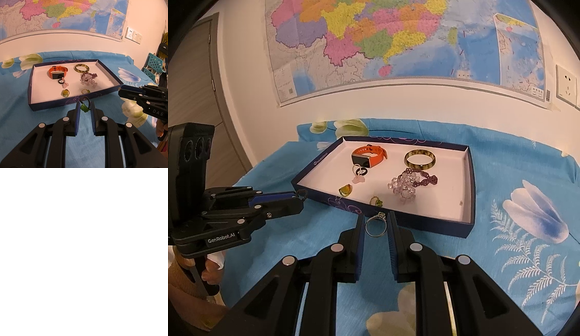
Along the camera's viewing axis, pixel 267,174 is 36.6 centimeters out.
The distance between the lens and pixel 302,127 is 54.2 centimeters.
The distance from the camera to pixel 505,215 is 16.7 centimeters.
